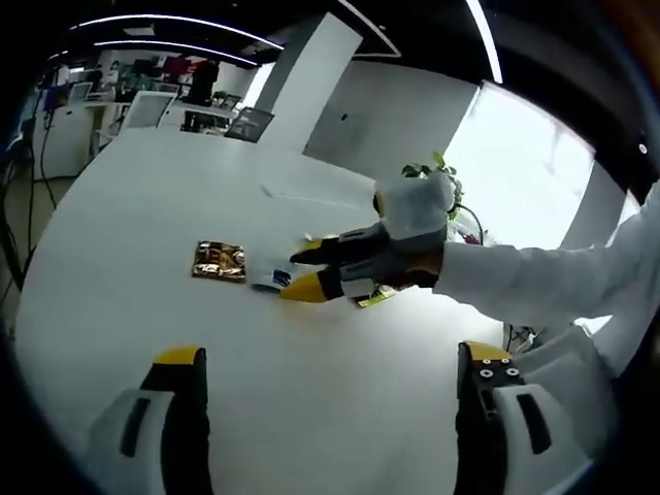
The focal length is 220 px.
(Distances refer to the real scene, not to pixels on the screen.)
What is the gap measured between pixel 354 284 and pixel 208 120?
3.11 m

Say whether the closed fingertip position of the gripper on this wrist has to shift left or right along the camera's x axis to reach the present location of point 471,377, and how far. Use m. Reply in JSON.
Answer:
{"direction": "right", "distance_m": 0.061}

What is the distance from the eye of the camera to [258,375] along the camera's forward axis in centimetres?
14.9

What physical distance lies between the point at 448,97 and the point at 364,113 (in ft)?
4.38

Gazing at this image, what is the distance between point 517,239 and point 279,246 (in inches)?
100.80

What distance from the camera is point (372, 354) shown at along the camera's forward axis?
221 mm

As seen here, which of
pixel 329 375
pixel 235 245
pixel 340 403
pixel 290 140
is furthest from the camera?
pixel 290 140

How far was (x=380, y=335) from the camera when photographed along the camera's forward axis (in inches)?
9.89

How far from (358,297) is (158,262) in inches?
10.25

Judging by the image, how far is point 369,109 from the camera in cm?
284.3

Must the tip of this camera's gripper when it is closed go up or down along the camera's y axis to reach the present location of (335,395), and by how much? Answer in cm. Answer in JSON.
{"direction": "down", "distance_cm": 8.2}

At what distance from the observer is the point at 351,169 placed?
3.15 meters

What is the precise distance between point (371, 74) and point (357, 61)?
593 mm

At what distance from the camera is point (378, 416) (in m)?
0.16

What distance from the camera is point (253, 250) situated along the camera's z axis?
0.922 feet

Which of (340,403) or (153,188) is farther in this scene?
(153,188)

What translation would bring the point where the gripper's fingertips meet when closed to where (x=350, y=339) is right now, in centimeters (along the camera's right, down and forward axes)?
(2.1, 5.2, 10.3)

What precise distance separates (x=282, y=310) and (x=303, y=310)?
0.03m

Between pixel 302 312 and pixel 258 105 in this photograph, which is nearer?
pixel 302 312

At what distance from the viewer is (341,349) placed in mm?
212

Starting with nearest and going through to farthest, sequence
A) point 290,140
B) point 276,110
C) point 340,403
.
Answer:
point 340,403, point 276,110, point 290,140

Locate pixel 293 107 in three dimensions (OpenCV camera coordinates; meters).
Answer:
(-0.527, -1.826, 2.379)

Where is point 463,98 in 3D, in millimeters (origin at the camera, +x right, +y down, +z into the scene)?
(1675, -1926, 1929)

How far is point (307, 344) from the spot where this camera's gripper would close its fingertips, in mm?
90

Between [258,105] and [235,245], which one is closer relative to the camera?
[235,245]

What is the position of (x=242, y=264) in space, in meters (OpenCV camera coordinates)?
(-0.110, 0.020, 0.247)

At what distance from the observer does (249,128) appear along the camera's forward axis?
1809 mm
